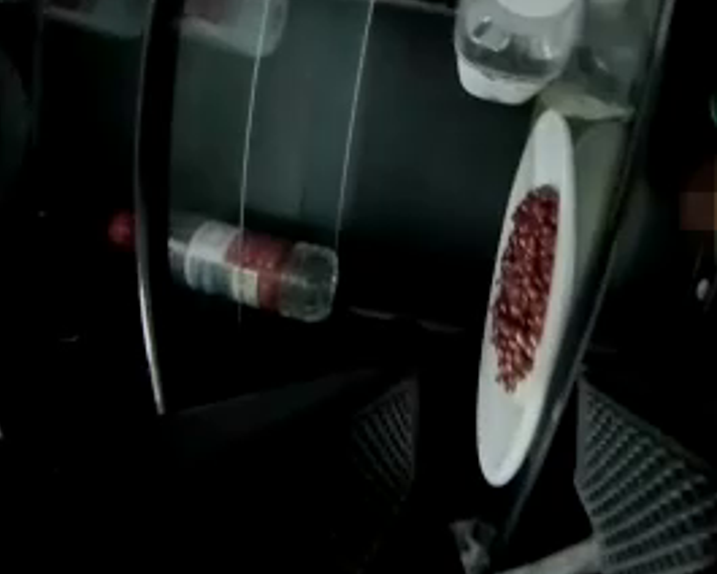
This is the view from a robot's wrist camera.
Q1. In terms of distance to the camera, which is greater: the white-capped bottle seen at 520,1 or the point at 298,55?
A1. the point at 298,55

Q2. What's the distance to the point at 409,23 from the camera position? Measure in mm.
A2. 272 mm

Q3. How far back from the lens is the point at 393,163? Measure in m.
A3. 0.324 m

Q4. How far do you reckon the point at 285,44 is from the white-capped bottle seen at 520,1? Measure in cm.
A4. 25.2 cm

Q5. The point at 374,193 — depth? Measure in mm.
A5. 339 mm

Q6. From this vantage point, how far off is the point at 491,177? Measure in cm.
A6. 30.2 cm

